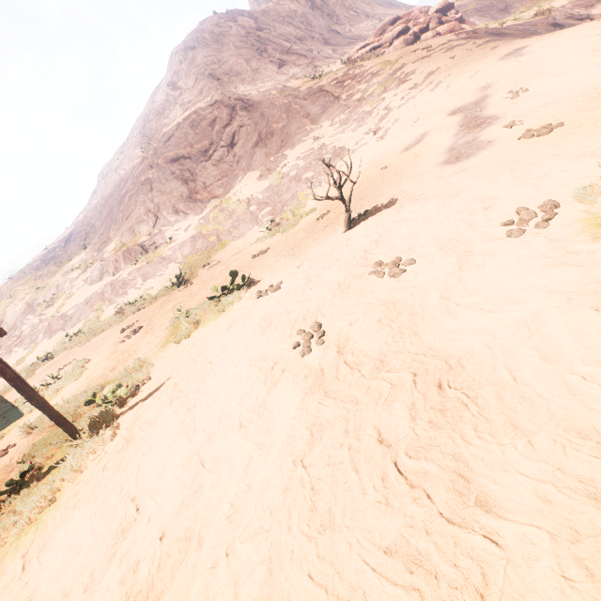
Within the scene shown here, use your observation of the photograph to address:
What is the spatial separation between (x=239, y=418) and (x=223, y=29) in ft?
161

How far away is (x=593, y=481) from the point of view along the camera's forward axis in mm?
1594

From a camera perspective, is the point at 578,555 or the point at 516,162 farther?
the point at 516,162

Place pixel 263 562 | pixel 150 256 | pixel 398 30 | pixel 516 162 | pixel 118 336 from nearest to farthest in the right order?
pixel 263 562 < pixel 516 162 < pixel 118 336 < pixel 150 256 < pixel 398 30

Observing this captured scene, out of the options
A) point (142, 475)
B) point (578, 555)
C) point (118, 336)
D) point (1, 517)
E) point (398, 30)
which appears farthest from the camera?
point (398, 30)

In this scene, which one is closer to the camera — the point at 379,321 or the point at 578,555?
the point at 578,555

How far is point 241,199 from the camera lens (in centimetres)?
1831

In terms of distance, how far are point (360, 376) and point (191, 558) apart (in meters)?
2.05

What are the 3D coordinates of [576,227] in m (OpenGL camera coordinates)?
(3.18, 0.84, -3.46)

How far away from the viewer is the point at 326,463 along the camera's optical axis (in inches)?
96.7

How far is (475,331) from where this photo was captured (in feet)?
9.54

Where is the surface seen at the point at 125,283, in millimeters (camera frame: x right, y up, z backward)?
(-11073, 1098, -19000)

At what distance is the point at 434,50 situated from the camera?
56.6 ft

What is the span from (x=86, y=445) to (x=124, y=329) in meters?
8.29

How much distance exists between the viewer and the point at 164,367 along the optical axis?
6.20 m

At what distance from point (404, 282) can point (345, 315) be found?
976mm

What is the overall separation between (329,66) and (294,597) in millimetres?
37397

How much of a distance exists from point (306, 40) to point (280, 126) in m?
36.5

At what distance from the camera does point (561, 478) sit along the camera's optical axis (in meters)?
1.66

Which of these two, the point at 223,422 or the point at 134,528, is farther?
the point at 223,422

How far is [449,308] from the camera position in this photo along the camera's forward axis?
3.37 metres

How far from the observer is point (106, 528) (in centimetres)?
306

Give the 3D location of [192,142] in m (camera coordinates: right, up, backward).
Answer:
(-8.93, 13.03, -24.75)
